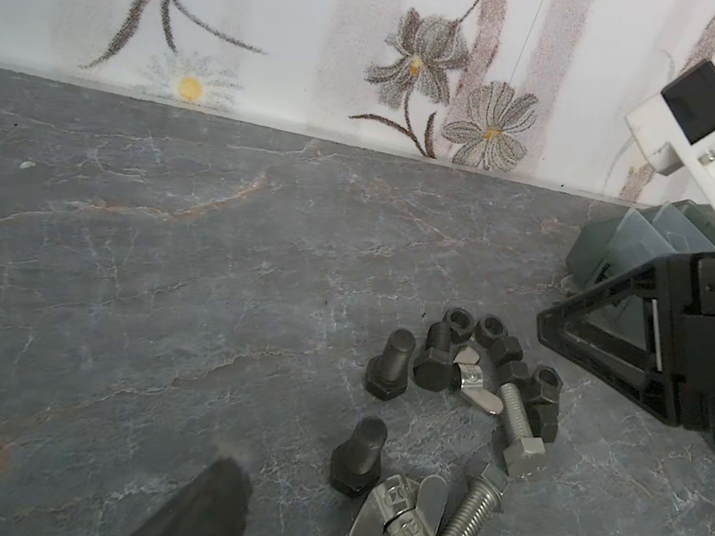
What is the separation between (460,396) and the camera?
0.325 m

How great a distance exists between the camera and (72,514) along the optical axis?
0.846 ft

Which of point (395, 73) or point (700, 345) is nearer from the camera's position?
point (700, 345)

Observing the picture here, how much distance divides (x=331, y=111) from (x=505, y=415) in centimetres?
32.0

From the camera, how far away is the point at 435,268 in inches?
15.55

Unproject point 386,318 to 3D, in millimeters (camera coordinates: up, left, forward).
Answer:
(-31, -23, 354)

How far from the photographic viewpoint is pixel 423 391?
32.3 centimetres

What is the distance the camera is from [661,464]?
0.317m

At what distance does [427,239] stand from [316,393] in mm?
158

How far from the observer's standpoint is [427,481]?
10.68 inches

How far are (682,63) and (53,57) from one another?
59.5cm

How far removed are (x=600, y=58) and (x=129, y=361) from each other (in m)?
0.466

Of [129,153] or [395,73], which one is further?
[395,73]

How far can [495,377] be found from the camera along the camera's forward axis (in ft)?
1.113

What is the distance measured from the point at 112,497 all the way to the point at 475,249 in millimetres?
276

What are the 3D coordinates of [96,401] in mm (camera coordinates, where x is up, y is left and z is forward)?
(-56, 117, 289)

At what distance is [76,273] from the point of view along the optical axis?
0.332 m

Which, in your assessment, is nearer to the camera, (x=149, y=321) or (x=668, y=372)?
(x=668, y=372)

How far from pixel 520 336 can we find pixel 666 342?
7.34 inches

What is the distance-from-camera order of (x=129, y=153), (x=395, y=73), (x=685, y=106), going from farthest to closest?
(x=395, y=73) → (x=129, y=153) → (x=685, y=106)

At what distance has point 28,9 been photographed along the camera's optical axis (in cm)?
44.4

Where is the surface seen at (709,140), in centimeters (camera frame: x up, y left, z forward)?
(5.1, -15.3, 18.2)

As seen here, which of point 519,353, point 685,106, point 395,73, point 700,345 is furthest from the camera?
point 395,73
